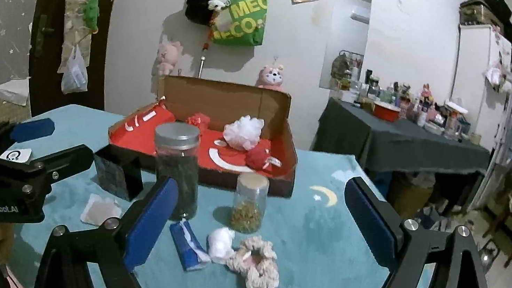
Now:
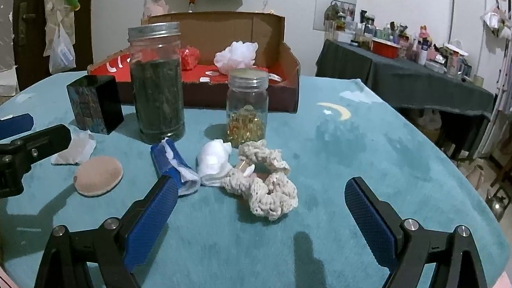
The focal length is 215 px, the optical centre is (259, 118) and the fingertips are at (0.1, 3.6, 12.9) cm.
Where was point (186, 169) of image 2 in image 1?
[201, 251]
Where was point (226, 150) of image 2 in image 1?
[230, 237]
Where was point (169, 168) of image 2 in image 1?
[188, 249]
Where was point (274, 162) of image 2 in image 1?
[266, 253]
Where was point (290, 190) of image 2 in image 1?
[274, 275]
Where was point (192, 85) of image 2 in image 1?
[204, 170]
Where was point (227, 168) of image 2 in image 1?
[231, 253]
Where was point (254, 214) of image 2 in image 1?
out of view
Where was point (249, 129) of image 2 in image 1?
[250, 219]
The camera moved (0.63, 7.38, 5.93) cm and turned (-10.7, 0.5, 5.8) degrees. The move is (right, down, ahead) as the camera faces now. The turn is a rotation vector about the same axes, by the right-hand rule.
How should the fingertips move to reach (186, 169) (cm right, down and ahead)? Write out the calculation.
Match in image 1: (201, 251)
Lens distortion: too large to triangulate
Depth ≈ 16.3 cm
Right of the camera ≈ -5.9 cm
Down from the camera ≈ 4.1 cm
From the fingertips = (right, down, depth) - fingertips = (-5.9, 4.1, 16.3) - (0.1, 3.6, 12.9) = (-6.0, 0.5, 3.4) cm
Between the fingers? no
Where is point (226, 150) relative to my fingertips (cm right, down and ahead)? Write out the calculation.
Match in image 1: (230, 237)
Lens distortion: too large to triangulate
Depth ≈ 19.8 cm
Right of the camera = (x - centre x) · depth / focal length = (226 - 259) · 19.8 / 215 = -3.0 cm
Down from the camera = (y - centre y) · depth / focal length = (150 - 118) · 19.8 / 215 = 2.9 cm
From the fingertips = (right, down, depth) - fingertips = (-3.0, 2.9, 19.8) - (0.1, 3.6, 12.9) = (-3.1, -0.7, 6.9) cm
Between the fingers? no
